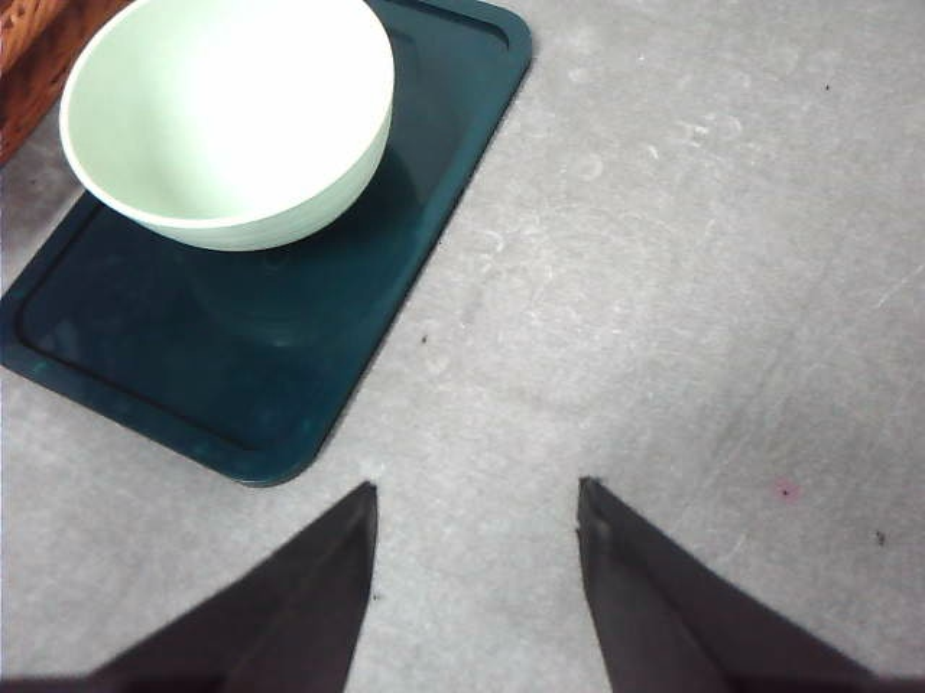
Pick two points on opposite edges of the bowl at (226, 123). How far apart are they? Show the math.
Physical size ≈ 12.3 cm
Opposite edges: (59, 125), (389, 125)
Size in pixels = 389 - 59 = 330 px
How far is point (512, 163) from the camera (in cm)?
32.1
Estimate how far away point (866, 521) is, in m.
0.254
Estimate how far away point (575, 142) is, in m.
0.324
